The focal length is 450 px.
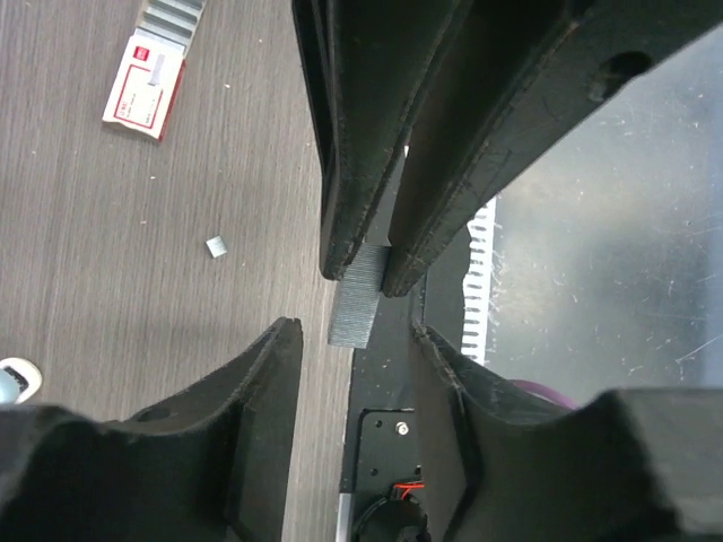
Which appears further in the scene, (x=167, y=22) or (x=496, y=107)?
(x=167, y=22)

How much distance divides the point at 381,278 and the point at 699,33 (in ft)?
0.272

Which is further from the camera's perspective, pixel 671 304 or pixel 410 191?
pixel 671 304

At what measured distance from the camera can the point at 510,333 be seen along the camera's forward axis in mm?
425

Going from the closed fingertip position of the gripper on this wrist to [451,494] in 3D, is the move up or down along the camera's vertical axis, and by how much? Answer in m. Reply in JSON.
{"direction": "down", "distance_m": 0.022}

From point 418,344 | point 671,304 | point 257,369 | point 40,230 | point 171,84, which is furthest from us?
point 671,304

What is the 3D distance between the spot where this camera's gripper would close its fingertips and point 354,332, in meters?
0.018

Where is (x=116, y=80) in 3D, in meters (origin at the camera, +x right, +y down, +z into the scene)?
(-0.178, -0.140, 0.319)

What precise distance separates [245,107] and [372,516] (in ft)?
1.134

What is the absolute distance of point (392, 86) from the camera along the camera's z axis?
7.2 centimetres

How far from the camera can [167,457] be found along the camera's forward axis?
0.048 m

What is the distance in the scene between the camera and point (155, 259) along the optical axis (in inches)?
13.04

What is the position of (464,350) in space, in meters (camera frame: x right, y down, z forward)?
(0.094, 0.071, 0.409)

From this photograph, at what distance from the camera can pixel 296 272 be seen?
1.196 ft

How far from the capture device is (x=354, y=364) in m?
0.375

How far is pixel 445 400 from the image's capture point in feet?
0.275

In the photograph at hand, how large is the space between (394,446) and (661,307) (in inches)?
13.45

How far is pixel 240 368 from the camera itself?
0.099m

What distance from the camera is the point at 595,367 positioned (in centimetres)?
45.6

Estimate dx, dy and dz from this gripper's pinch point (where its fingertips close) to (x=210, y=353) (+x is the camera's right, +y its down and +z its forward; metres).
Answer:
(-0.113, 0.044, 0.191)

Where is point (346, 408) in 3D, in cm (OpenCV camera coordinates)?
(-1.4, 11.3, 37.2)

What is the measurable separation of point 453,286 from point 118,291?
0.904ft

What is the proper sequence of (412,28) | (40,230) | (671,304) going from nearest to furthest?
(412,28) → (40,230) → (671,304)

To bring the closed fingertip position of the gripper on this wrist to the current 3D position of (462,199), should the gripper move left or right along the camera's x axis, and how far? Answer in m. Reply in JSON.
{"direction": "right", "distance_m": 0.024}

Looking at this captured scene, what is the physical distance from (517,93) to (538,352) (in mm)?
407

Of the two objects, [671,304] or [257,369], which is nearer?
[257,369]

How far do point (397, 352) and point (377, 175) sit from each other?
1.026ft
